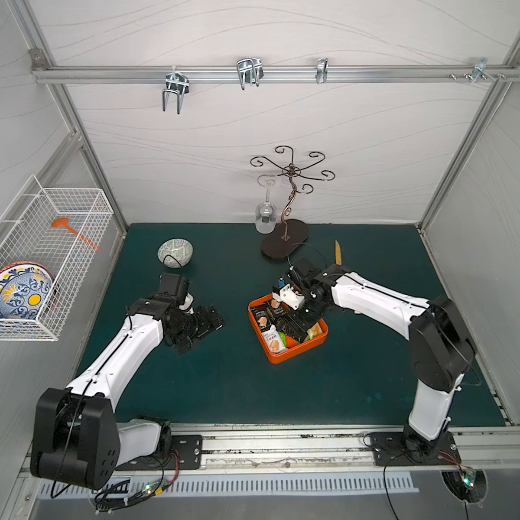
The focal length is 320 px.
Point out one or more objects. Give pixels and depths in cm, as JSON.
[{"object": "orange plastic spoon", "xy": [60, 222], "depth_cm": 79.7}, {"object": "dark metal cup stand", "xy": [288, 234], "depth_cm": 116.6}, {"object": "clear wine glass", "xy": [265, 216], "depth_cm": 97.3}, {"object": "blue yellow patterned plate", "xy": [18, 290], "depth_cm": 63.1}, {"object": "metal bracket hook", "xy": [479, 70], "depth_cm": 78.2}, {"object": "aluminium top rail", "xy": [41, 75], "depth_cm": 79.1}]
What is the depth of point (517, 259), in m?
0.825
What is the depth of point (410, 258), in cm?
113.3
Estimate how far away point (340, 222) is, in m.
1.273
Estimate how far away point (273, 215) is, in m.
0.963
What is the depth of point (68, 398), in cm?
42.8
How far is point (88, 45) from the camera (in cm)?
80.0
